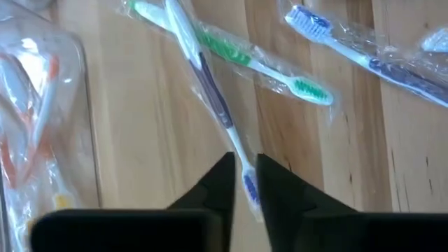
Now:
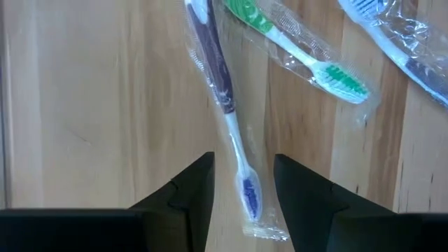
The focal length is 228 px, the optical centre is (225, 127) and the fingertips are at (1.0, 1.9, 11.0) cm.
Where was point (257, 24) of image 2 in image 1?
[239, 61]
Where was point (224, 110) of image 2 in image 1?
[225, 126]
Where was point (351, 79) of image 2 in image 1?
[313, 88]
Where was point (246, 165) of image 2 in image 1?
[247, 165]
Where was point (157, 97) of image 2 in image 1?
[179, 124]
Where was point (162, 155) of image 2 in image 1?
[189, 164]
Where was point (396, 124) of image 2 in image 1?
[376, 115]
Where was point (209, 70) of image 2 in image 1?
[210, 99]
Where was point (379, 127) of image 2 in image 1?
[360, 120]
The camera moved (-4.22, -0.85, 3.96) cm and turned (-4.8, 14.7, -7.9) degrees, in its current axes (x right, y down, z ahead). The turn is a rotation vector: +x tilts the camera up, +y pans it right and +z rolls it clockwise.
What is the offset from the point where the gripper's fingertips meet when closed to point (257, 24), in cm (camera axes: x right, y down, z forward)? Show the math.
In image 1: (239, 61)
Lens distortion: small
Corrected for the turn = (239, 61) rotated by (4.8, -14.7, 7.9) degrees = (190, 37)
Parallax in x = 190 - 257 = -67 px
Pixels from centre = 190 - 225 = -35 px
Depth = (focal length × move right - pixels from centre × move ahead) / parallax = (228 × (-4.22) - (-35) × 3.96) / (-67) = (-962.16 - (-138.6)) / (-67) = -823.56 / (-67) = 12.3 cm
Right of the camera = (x - centre x) × depth / focal length = (257 - 225) × 12.3 / 228 = 1.7 cm
Down from the camera = (y - centre y) × depth / focal length = (24 - 127) × 12.3 / 228 = -5.6 cm
From the fingertips = (right, down, depth) - fingertips = (1.7, -5.6, 12.3) - (1.0, 1.9, 11.0) = (0.7, -7.5, 1.3) cm
If I closed now, would that point be between the fingertips? no
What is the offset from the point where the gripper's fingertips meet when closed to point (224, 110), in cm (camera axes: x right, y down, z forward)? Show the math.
In image 1: (225, 126)
Lens distortion: small
Corrected for the turn = (225, 126) rotated by (4.8, -14.7, 7.9) degrees = (167, 102)
Parallax in x = 167 - 224 = -57 px
Pixels from centre = 167 - 225 = -58 px
Depth = (focal length × move right - pixels from centre × move ahead) / parallax = (228 × (-4.22) - (-58) × 3.96) / (-57) = (-962.16 - (-229.68)) / (-57) = -732.48 / (-57) = 12.9 cm
Right of the camera = (x - centre x) × depth / focal length = (224 - 225) × 12.9 / 228 = -0.1 cm
Down from the camera = (y - centre y) × depth / focal length = (110 - 127) × 12.9 / 228 = -1.0 cm
From the fingertips = (right, down, depth) - fingertips = (-0.1, -1.0, 12.9) - (1.0, 1.9, 11.0) = (-1.1, -2.9, 1.9) cm
If I closed now, would that point be between the fingertips? no
